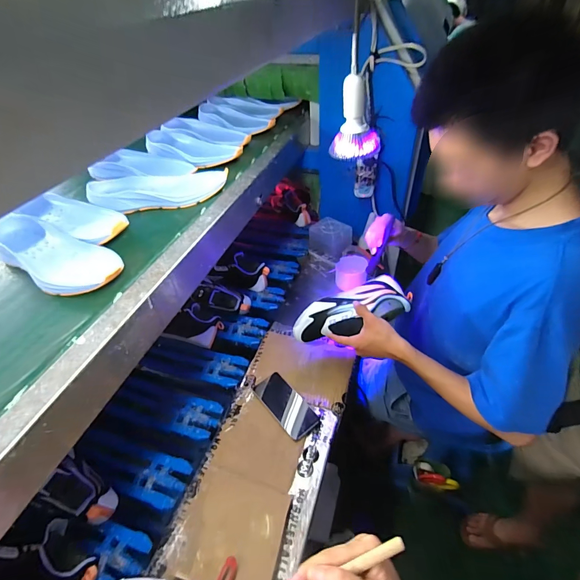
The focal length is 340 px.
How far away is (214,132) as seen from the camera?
3.077 ft

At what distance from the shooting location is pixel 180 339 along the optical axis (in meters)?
0.896

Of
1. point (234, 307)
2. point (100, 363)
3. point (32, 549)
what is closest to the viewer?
point (100, 363)

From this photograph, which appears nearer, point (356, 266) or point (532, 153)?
point (532, 153)

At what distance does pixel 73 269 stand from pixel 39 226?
0.479ft

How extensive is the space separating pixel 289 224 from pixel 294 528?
1044 mm

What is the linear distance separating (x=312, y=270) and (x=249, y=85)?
0.601 meters

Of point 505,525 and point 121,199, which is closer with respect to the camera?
point 121,199

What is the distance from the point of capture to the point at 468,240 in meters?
0.692

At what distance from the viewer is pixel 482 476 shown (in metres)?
1.230

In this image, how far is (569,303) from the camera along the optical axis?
1.577 feet

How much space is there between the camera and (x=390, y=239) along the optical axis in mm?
737

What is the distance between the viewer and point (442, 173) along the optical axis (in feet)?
1.965

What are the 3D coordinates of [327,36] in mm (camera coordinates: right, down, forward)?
(97, -651, 888)

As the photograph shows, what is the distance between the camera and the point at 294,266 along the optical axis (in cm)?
118.3

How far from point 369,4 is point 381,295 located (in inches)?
26.95

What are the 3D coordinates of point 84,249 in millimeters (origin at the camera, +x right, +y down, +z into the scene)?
(-337, -66, 569)

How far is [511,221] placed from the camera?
0.592 m

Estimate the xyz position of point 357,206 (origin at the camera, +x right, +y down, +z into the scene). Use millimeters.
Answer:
(218, -269, 1103)

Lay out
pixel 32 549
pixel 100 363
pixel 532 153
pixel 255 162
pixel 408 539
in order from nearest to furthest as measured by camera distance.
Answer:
pixel 100 363, pixel 532 153, pixel 32 549, pixel 255 162, pixel 408 539

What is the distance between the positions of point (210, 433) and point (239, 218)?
483 millimetres

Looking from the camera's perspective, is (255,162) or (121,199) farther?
(255,162)

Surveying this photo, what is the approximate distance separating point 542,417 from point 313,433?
41.2cm
